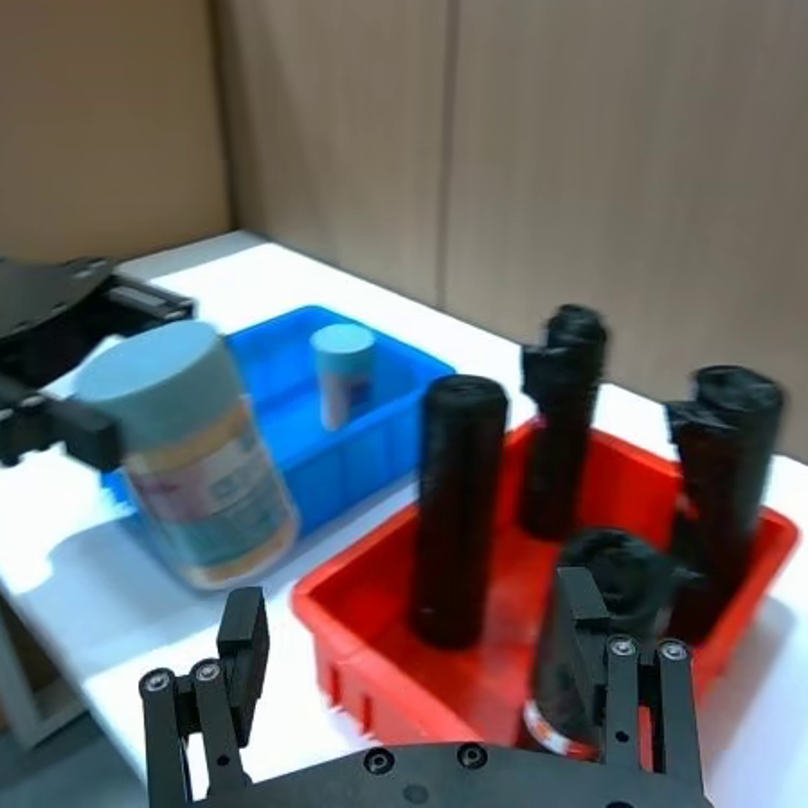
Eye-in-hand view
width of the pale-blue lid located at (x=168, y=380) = 40 mm
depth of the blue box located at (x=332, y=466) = 480 mm
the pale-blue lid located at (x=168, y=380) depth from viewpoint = 206 mm
